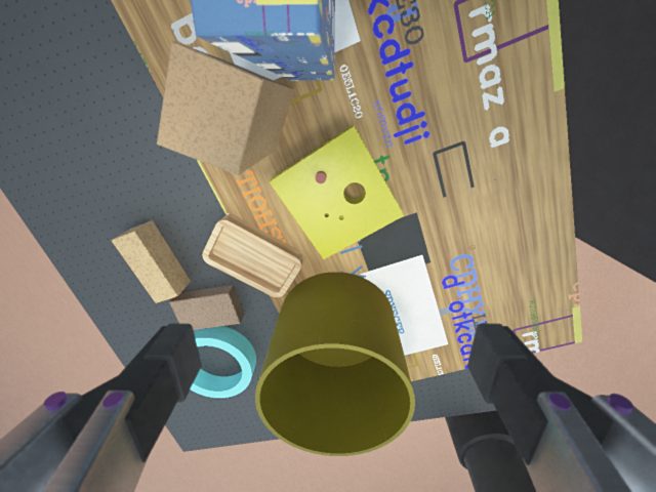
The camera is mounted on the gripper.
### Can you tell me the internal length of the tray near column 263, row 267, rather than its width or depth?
8.4 cm

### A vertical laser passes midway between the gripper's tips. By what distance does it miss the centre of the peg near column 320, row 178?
2.6 cm

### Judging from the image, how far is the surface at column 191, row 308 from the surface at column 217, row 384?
12.6 cm

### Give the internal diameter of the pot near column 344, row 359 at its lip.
13.0 cm

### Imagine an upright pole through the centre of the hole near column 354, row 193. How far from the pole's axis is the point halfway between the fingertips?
1.5 cm

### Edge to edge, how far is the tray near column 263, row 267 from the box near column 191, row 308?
2.2 cm

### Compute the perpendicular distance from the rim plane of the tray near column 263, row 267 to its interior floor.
1.2 cm

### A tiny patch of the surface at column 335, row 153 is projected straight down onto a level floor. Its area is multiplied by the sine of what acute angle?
90 deg

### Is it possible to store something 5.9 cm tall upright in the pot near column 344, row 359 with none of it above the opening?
yes

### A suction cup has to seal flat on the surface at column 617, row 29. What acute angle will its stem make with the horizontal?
0 deg

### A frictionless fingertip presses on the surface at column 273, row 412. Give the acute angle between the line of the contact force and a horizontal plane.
0 deg

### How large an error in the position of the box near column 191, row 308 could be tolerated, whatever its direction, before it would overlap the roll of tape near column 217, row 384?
0.8 cm

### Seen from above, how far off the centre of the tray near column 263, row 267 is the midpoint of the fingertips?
11.3 cm

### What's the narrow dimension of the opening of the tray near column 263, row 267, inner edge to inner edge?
4.4 cm

